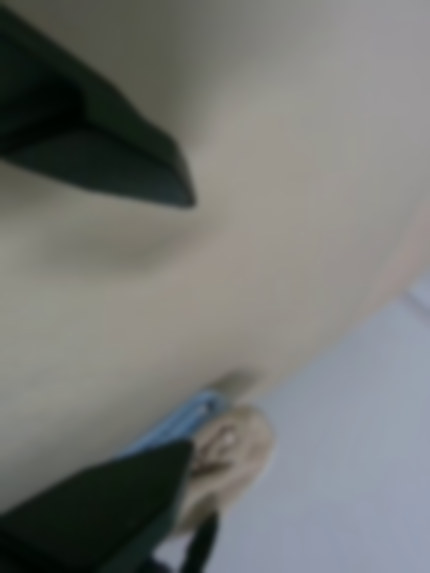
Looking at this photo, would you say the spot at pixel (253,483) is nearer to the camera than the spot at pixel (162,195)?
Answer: no
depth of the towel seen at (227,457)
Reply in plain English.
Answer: It's roughly 13.4 inches from the lens.
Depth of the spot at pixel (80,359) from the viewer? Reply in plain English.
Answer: It's about 7.8 inches away.
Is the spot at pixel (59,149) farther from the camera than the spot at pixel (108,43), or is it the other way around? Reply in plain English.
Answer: The spot at pixel (108,43), it's more distant.
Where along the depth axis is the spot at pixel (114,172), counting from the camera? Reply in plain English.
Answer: 3.0 inches from the camera.
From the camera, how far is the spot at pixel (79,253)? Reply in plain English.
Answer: It's roughly 5.4 inches from the lens.
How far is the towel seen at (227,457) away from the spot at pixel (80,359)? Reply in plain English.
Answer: approx 8.2 inches
